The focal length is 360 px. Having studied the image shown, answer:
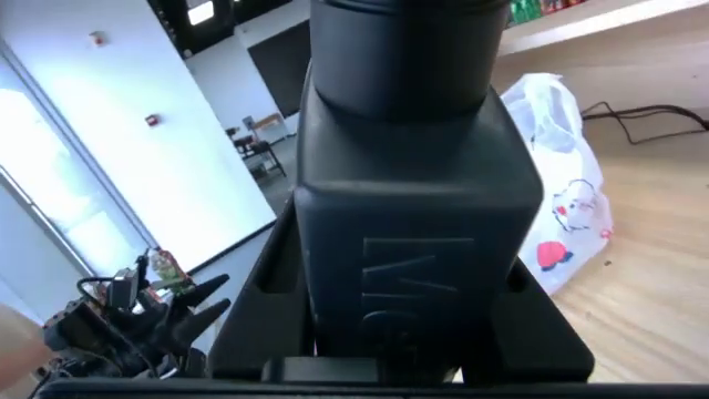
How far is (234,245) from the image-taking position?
3639 millimetres

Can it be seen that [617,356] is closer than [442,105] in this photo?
No

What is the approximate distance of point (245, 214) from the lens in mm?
3637

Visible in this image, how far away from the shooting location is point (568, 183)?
1.202 ft

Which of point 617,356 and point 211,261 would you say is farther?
point 211,261

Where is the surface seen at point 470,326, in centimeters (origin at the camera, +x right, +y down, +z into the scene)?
(2.4, 2.6, 7.4)

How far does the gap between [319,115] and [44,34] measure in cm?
390.5

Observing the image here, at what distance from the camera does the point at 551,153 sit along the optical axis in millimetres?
428

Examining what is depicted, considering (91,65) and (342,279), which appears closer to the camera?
(342,279)

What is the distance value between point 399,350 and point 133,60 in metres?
3.744

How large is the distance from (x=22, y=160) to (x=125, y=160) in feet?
2.349

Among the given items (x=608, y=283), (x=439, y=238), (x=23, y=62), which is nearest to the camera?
(x=439, y=238)

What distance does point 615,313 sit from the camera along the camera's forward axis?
11.43 inches

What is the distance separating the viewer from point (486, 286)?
65 mm

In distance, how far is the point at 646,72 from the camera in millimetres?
512

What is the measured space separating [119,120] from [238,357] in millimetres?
3719

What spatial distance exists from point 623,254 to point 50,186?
3862 millimetres

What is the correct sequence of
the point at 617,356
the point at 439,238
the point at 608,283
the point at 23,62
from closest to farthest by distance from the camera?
the point at 439,238 < the point at 617,356 < the point at 608,283 < the point at 23,62

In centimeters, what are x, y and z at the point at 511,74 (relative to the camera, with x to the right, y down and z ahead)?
(31.9, -25.6, 72.9)

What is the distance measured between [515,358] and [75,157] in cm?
381.5

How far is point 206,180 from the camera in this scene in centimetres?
345.0

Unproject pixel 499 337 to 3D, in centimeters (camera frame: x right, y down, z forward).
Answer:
(2.8, 2.7, 7.1)

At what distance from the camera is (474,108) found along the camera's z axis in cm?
6.2
